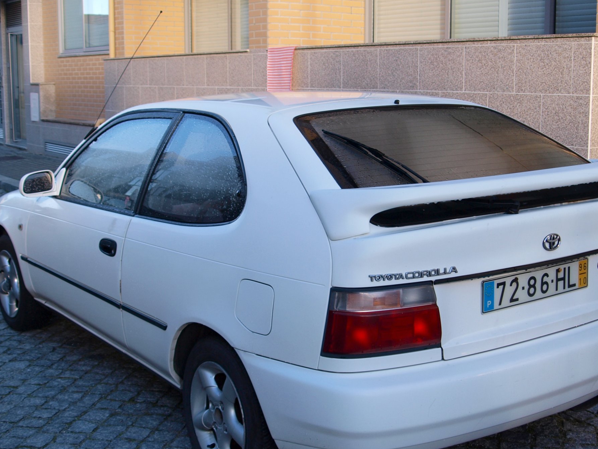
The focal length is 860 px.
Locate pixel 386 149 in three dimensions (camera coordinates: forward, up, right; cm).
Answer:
(349, 30, 35)

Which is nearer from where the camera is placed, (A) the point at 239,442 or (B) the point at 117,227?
(A) the point at 239,442

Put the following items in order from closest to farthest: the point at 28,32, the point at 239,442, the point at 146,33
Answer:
1. the point at 239,442
2. the point at 146,33
3. the point at 28,32

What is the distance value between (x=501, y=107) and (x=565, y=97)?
26.1 inches

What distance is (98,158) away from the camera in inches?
187

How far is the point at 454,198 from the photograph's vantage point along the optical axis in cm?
300

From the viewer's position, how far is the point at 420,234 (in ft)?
9.58

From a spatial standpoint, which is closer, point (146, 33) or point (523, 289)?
point (523, 289)

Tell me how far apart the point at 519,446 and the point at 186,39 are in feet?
40.1

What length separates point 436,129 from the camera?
378cm

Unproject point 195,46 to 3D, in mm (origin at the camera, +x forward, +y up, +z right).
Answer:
(14850, 3045, -1770)

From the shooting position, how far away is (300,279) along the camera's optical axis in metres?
2.98

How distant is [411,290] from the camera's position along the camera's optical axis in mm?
2904

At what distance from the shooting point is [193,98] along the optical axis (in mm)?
4291

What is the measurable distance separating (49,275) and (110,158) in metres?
0.85

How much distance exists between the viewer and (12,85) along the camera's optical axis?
21474mm

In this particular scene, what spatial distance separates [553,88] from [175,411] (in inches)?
164

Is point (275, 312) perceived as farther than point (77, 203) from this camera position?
No

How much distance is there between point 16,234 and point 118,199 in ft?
4.60

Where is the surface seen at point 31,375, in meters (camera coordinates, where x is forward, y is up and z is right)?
(4.91, -0.85, -1.51)

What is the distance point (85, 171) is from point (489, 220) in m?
2.60

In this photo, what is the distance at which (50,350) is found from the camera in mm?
5373

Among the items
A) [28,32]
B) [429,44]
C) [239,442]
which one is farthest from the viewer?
[28,32]
